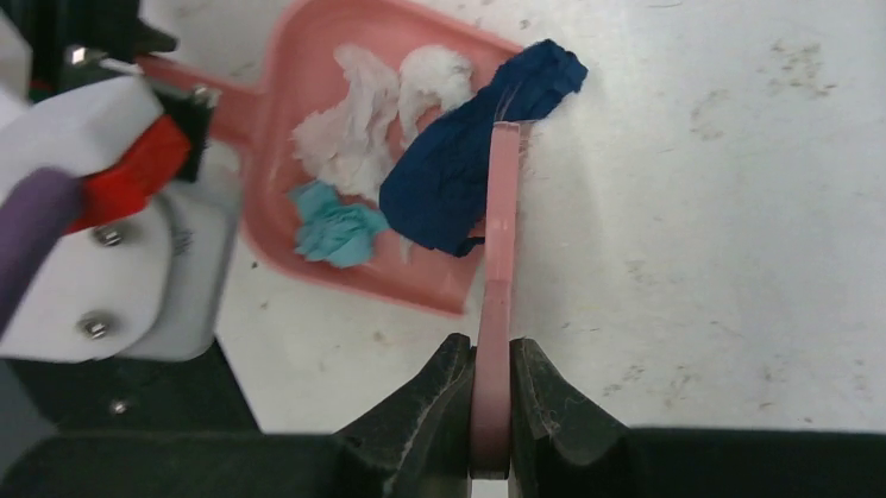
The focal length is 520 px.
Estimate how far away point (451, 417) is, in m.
0.087
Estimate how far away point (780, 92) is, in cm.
25.5
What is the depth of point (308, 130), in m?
0.268
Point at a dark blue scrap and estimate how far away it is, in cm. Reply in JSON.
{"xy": [432, 199], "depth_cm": 26.0}
